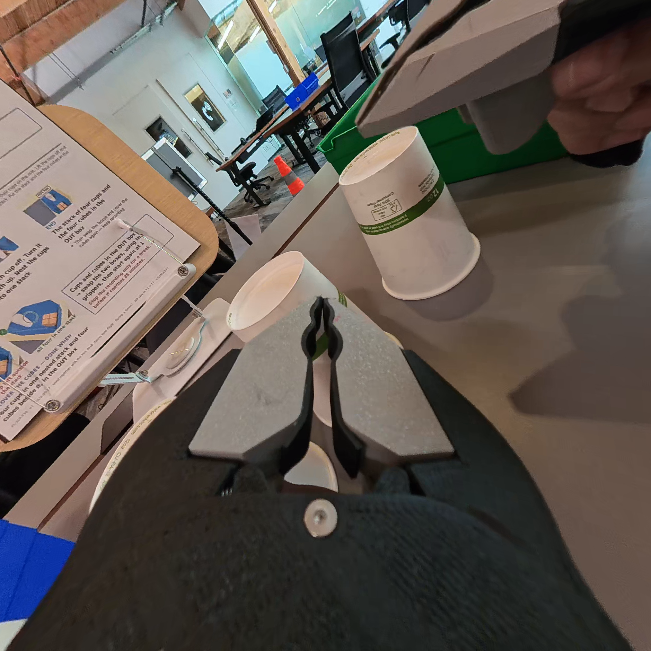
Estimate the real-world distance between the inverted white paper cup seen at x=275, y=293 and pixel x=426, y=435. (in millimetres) 111
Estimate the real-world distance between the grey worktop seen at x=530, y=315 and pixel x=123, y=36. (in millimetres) 7715
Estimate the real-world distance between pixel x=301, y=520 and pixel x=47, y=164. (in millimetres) 442
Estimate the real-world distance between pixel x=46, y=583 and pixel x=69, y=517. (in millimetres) 171
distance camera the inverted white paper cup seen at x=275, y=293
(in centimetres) 15.6
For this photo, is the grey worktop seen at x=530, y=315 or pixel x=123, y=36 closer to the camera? grey worktop seen at x=530, y=315
